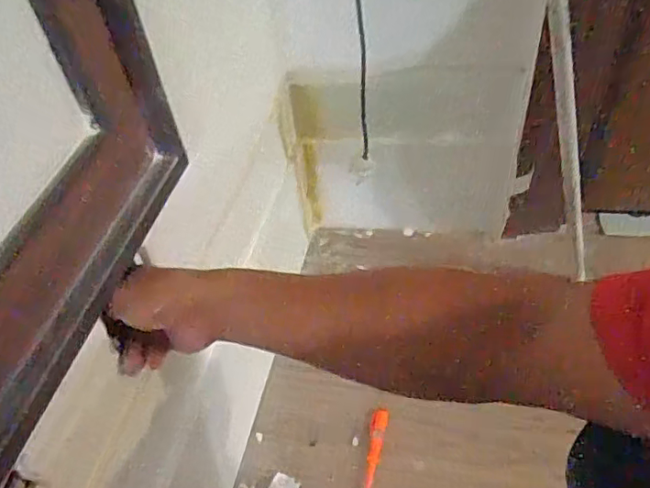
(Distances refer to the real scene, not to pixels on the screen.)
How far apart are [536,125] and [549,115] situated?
0.024 meters

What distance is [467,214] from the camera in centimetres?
95.3

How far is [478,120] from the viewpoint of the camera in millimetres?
826

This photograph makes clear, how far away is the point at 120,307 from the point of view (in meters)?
0.426

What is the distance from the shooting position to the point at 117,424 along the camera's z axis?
52.2 cm

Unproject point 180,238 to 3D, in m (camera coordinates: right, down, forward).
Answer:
(-0.251, -0.009, 0.961)

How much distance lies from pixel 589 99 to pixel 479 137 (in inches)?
5.81

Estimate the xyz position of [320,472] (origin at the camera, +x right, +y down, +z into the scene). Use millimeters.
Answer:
(-6, 295, 705)

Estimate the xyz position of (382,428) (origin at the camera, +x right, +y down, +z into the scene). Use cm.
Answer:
(7.5, 24.1, 72.2)

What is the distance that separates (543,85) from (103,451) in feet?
2.266

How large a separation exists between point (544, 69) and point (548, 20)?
0.258ft

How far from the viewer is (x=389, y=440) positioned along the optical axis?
71.7cm

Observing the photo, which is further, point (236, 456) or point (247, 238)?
point (247, 238)

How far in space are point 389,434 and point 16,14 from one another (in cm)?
60.6

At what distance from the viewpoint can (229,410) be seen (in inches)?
29.02

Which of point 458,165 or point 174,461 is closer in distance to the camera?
point 174,461

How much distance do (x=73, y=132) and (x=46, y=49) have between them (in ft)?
0.189

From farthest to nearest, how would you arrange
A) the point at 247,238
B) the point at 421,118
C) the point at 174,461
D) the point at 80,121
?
the point at 247,238 → the point at 421,118 → the point at 174,461 → the point at 80,121

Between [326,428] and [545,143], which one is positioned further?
[545,143]

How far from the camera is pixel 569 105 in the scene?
79.7 cm

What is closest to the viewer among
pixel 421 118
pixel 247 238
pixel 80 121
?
pixel 80 121

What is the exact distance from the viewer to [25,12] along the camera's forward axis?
0.343 meters

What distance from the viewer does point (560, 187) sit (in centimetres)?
89.7
